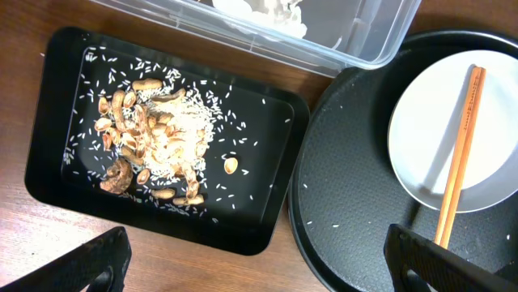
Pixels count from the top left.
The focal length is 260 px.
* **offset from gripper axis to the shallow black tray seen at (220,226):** left: 4.9 cm, then down: 16.3 cm
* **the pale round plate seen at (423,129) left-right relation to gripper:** right
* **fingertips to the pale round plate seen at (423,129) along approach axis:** 22.2 cm
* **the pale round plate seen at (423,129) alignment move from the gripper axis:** right: 19.9 cm, then down: 4.8 cm
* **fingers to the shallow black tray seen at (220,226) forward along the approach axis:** 18.1 cm
